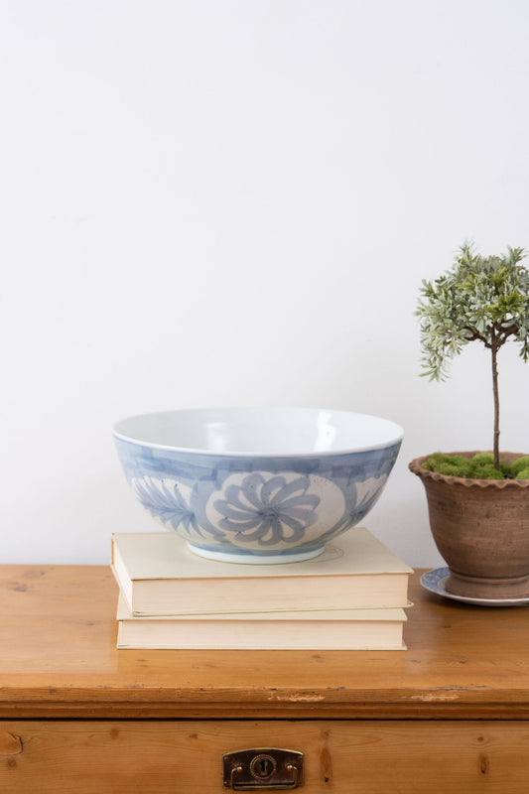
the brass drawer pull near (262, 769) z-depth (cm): 99.0
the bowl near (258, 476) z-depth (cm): 99.8
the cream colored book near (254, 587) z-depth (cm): 103.1
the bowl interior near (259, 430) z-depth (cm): 120.9
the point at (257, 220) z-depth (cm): 130.0
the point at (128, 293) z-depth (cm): 130.4
